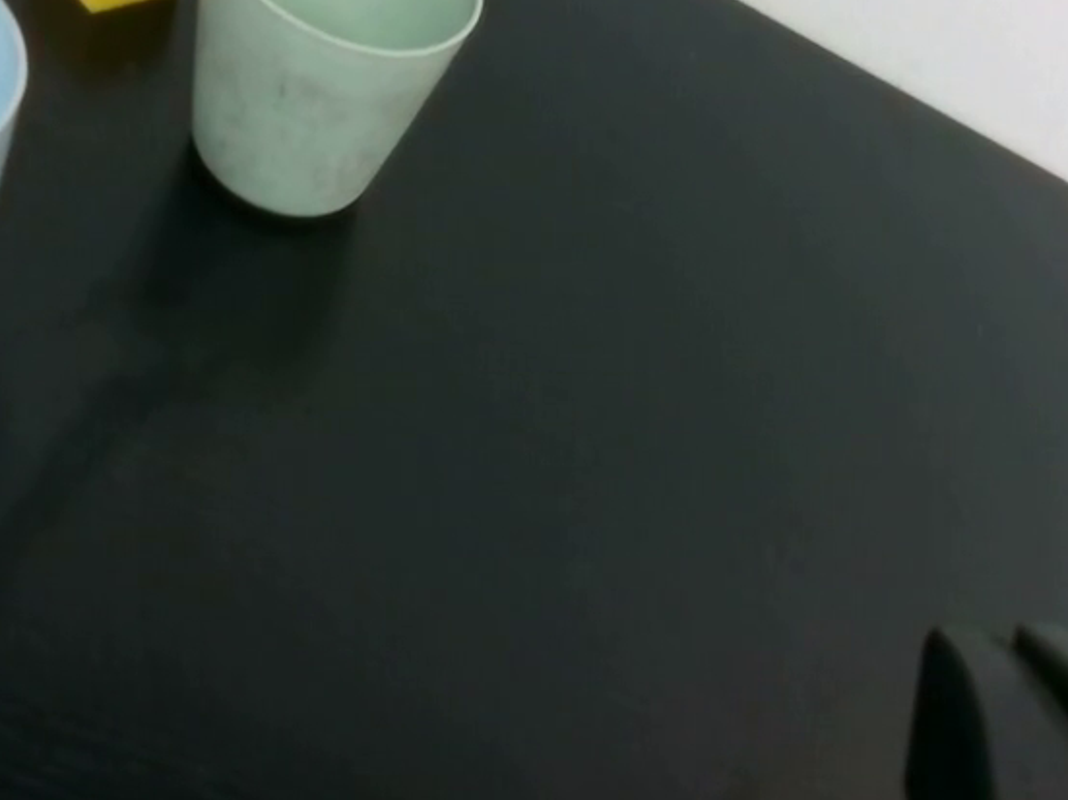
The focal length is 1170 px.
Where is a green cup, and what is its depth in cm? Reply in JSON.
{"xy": [328, 53], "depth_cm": 31.7}
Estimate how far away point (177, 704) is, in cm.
28.9
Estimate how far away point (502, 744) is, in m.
0.32
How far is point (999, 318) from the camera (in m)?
0.53
